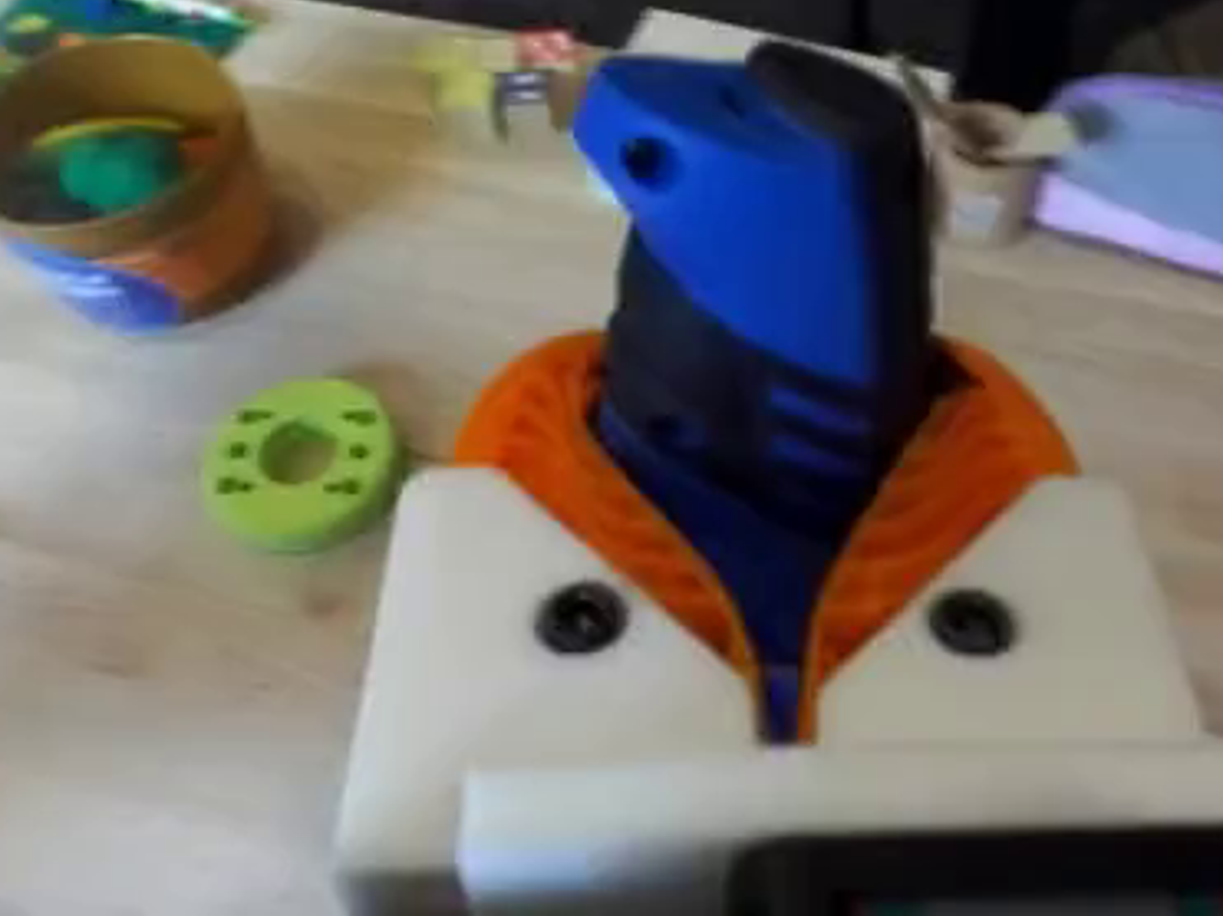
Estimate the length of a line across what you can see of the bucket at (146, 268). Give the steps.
Actual span ≈ 16.7 cm
Edges: (70, 47), (158, 330)
Apparent span = √((158 − 70)² + (330 − 47)²) = 296 px
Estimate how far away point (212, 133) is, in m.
0.669
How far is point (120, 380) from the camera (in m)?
0.640
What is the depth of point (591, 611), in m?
0.130
